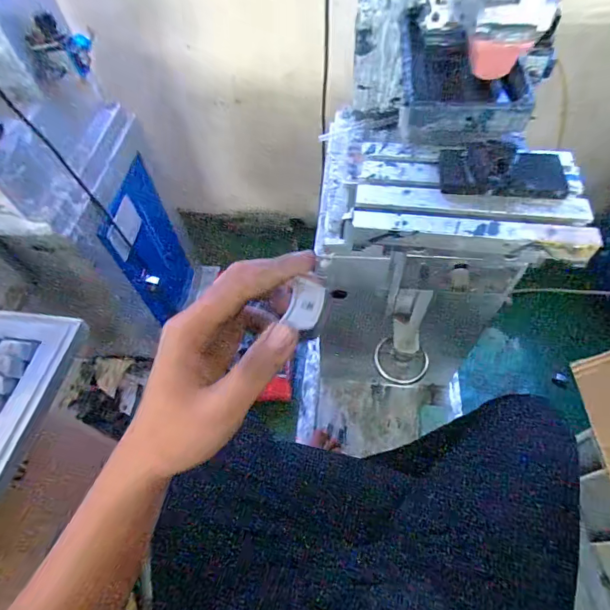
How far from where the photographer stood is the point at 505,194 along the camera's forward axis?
33.8cm

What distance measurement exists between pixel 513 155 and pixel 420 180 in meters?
0.084

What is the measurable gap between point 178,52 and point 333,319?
33.69 inches

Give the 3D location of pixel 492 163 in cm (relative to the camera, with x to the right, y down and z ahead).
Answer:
(16.8, -12.7, 34.6)

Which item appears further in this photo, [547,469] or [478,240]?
[547,469]

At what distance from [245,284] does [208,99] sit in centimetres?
117.0

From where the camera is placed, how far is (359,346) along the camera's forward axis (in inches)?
39.39

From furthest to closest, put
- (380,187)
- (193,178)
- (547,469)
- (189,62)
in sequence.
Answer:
(193,178) → (189,62) → (547,469) → (380,187)

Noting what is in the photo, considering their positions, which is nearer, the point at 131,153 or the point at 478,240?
the point at 478,240

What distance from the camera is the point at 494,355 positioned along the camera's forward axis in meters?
1.033

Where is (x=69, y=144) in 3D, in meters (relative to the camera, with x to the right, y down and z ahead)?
(-0.412, -0.282, 0.676)

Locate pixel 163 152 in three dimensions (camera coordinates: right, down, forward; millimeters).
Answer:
(-448, -486, 1225)

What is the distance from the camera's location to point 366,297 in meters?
0.995

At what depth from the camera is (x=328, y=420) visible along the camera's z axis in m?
0.990

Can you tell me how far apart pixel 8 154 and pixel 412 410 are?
97.9 cm

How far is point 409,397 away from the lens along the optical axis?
1005 millimetres

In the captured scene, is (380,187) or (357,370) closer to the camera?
(380,187)

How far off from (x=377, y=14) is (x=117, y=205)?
58.0cm

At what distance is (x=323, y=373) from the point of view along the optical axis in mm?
1014

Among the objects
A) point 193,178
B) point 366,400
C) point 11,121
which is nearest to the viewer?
point 11,121

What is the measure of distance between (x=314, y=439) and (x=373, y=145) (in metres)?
0.753

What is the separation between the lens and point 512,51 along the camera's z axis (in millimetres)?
359

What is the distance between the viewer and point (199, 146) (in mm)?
1275
